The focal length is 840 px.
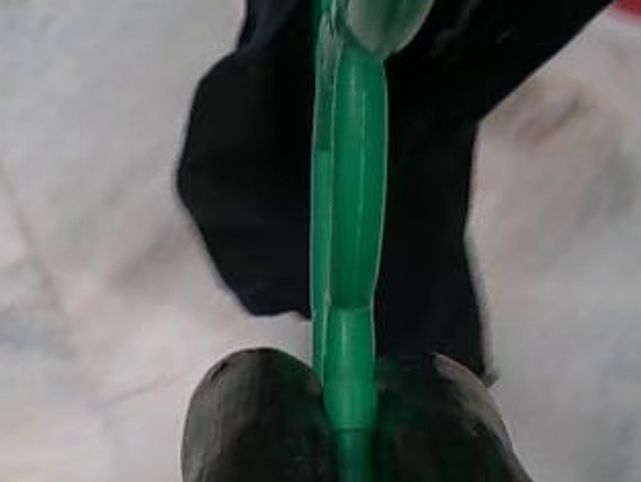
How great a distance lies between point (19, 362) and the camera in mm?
836

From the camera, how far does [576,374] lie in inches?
32.78

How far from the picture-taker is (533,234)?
0.887 m

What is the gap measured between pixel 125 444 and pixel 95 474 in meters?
0.042

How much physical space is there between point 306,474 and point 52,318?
832 millimetres

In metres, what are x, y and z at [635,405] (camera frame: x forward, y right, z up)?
(0.818, 0.310, -0.162)

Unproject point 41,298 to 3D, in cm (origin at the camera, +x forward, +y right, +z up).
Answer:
(86.1, -29.2, -6.0)

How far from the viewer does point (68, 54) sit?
0.969 m

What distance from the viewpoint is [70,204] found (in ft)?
2.952

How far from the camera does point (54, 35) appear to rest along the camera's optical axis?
38.57 inches

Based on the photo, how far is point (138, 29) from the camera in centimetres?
97.7

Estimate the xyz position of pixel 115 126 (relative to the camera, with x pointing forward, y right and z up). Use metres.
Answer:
(0.932, -0.226, 0.125)

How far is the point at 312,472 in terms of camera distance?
2.74 inches

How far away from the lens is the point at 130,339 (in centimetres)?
84.0
